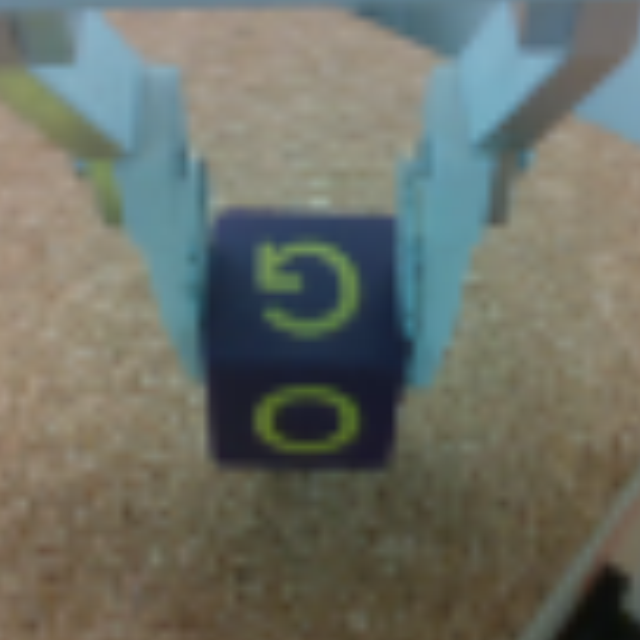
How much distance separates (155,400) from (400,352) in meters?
0.090

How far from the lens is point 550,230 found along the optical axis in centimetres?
28.1

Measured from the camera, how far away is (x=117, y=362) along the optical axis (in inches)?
10.09

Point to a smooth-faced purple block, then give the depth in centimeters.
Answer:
(305, 334), 17.8 centimeters

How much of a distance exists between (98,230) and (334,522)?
0.118m

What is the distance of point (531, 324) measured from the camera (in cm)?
25.9

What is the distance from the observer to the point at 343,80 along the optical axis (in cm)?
33.0

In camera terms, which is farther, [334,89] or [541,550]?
[334,89]

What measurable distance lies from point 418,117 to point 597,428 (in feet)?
0.410

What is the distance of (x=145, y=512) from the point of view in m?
0.227

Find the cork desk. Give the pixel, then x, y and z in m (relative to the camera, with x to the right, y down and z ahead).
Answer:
(98, 494), at (-0.051, 0.040, 0.231)

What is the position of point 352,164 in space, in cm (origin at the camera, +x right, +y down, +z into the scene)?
(1.0, -4.8, 30.2)

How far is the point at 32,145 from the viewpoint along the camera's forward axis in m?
0.314

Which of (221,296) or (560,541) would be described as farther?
(560,541)

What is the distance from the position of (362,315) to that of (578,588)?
0.345 ft

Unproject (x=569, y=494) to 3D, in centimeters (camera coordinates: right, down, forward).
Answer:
(5.7, 4.0, 22.6)

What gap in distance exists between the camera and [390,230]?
0.193 metres

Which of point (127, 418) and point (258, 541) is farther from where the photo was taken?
point (127, 418)

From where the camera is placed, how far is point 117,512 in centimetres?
22.8
